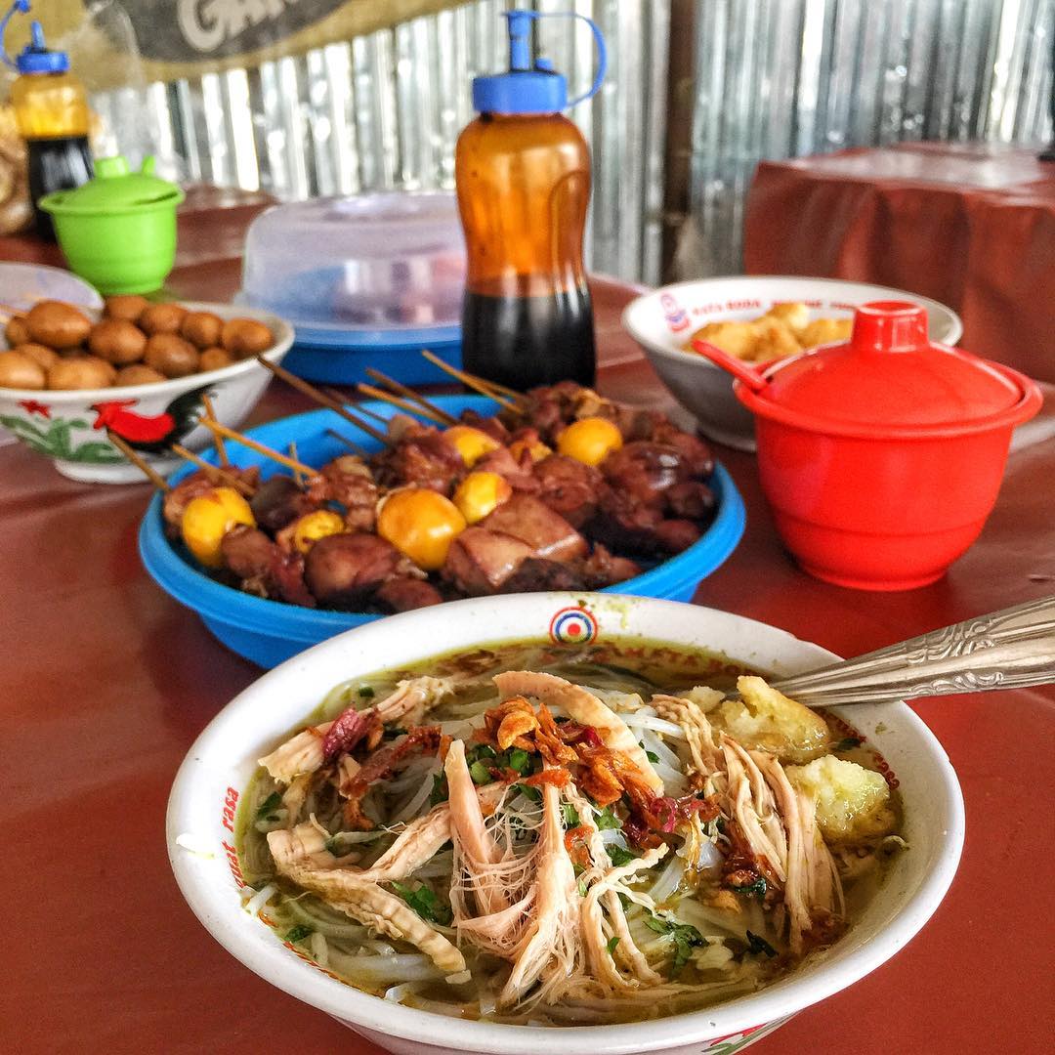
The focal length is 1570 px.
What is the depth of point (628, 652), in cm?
50.4
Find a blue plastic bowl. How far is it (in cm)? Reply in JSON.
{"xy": [308, 623], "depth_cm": 53.0}
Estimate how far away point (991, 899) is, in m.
0.48
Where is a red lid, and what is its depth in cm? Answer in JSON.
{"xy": [891, 377], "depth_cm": 58.3}
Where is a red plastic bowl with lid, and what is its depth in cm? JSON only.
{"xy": [884, 448], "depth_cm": 57.6}
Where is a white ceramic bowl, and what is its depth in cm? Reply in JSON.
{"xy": [742, 302], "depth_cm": 82.4}
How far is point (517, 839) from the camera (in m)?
0.44
